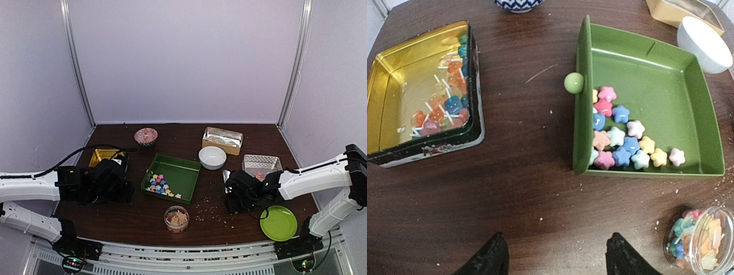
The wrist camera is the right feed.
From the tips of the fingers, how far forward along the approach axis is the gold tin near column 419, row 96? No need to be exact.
17 cm.

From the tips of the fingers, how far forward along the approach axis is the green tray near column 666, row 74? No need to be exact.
23 cm.

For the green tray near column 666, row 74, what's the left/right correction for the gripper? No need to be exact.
Right 18 cm.

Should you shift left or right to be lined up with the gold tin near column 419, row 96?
Left.

